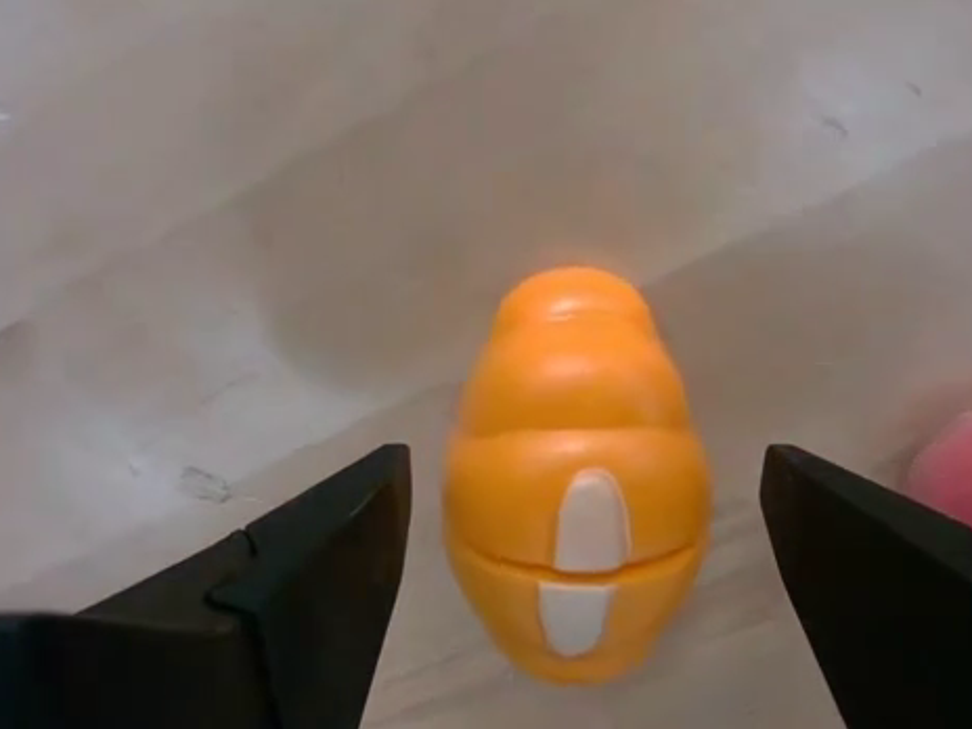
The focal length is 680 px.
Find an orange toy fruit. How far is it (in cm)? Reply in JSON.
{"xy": [579, 491], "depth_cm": 9.4}
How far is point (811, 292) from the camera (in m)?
0.116
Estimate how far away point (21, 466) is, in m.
0.130
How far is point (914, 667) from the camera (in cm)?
7.2
